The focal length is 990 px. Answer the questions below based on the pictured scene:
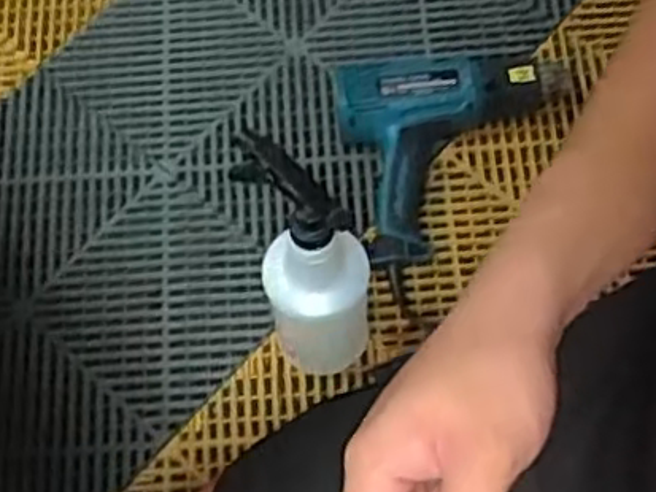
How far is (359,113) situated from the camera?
37.59 inches

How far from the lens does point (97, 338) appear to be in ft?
3.07

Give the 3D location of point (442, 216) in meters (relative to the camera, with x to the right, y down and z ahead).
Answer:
(0.113, -0.029, 0.984)

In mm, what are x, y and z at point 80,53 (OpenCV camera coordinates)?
(-269, -209, 1067)

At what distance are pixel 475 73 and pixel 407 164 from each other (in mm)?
108

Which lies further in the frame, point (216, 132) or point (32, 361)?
point (216, 132)

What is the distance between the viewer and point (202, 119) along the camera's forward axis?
1.03 meters

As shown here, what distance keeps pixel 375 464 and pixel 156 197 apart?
64.4 centimetres

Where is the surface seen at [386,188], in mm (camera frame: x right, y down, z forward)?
(55, -54, 921)

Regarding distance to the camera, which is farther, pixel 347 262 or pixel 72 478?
pixel 72 478

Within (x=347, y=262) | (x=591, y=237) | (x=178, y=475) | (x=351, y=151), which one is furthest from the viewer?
(x=351, y=151)

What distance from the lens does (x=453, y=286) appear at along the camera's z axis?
3.115ft

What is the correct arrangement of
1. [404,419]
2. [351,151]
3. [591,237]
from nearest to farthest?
1. [404,419]
2. [591,237]
3. [351,151]

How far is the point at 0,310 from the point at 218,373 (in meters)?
0.22

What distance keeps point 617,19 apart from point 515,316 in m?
0.75

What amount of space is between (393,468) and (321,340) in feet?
1.76

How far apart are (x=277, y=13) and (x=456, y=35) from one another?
7.66 inches

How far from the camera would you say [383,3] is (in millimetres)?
1071

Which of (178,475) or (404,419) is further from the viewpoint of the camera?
(178,475)

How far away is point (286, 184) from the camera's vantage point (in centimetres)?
66.9

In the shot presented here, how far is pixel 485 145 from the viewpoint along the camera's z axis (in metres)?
1.00

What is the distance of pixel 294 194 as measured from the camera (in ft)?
2.20

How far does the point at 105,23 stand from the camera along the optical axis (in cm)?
108.3
